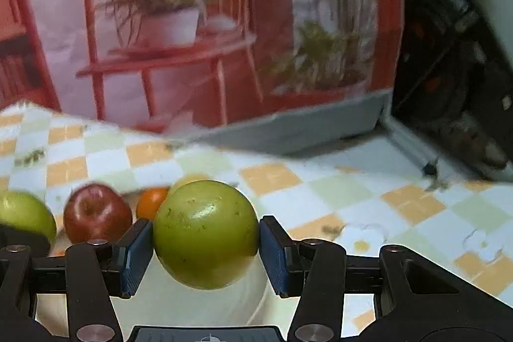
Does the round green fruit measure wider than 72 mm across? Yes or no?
No.
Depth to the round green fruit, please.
About 124 mm.
